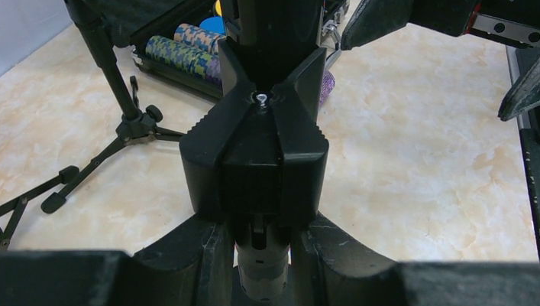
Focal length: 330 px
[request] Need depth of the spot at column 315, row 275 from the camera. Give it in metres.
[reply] about 0.068 metres
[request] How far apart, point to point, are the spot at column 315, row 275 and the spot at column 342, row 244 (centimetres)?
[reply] about 1.8 centimetres
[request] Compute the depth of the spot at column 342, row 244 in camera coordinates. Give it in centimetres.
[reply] about 8.4 centimetres
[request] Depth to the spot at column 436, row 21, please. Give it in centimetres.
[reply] about 23.4 centimetres
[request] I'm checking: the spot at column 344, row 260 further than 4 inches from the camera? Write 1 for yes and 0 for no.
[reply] 0
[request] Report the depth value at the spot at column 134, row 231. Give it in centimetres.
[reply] about 31.9 centimetres
